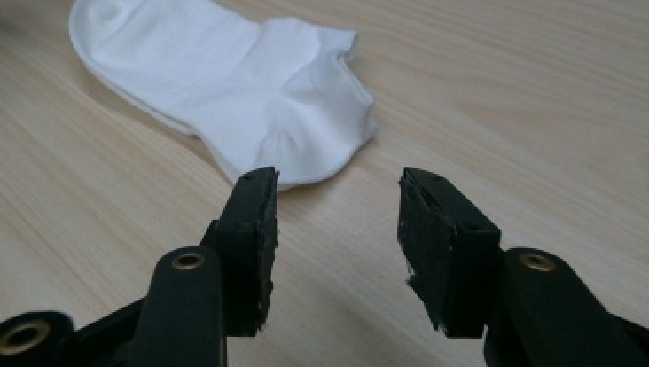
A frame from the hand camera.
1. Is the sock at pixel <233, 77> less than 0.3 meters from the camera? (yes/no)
yes
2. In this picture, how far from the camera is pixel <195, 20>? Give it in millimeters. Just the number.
206
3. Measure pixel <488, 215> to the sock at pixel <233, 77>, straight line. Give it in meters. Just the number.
0.133
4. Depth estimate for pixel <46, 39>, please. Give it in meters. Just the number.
0.222
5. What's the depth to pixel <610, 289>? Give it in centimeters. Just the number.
14.1
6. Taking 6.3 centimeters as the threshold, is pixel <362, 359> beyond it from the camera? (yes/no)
yes
